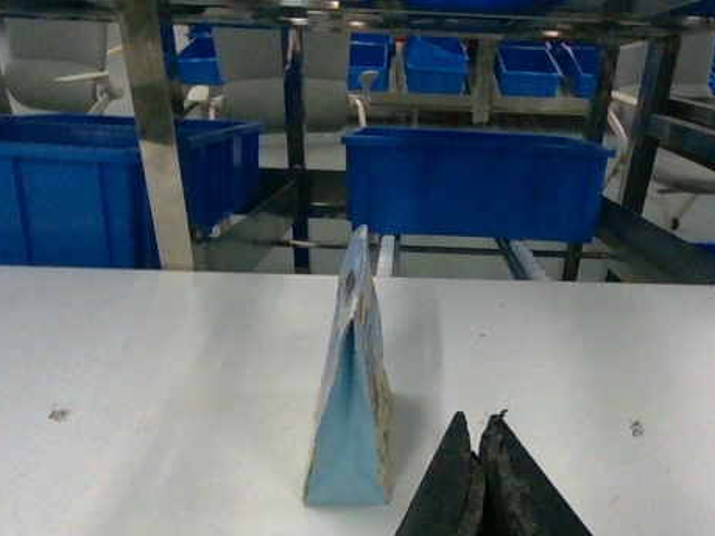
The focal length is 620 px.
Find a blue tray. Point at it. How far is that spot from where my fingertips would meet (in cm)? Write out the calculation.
Where the fingertips would meet: at (475, 426), depth ≈ 10.1 cm
Blue tray: at (416, 181), depth ≈ 105.0 cm
Forward = object depth − fingertip depth = 105.0 − 10.1 = 94.9 cm
Right of the fingertips ≈ -1.5 cm
Down from the fingertips ≈ -19.8 cm
Total distance = √(forward² + right² + down²) = √(94.9² + (-1.5)² + (-19.8)²) = 97.0 cm
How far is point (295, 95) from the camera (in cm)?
123.6
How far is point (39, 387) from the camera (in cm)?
51.3
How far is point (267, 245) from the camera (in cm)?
109.0
